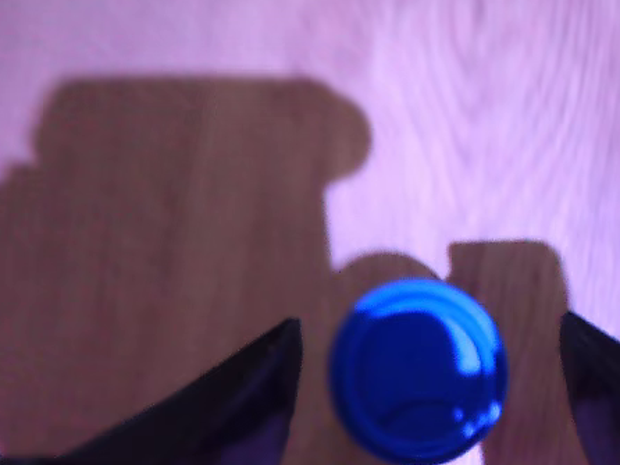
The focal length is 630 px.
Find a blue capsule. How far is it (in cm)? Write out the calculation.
Pixel: (416, 373)
Opposite edges: (328, 373), (506, 373)
Apparent size = 506 − 328 = 178 px
Actual size ≈ 3.7 cm
Distance = focal length × actual size / apparent size = 630 × 3.7 / 178 = 13.1 cm
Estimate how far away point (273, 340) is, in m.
0.116
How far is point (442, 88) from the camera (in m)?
0.180
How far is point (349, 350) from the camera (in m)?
0.128
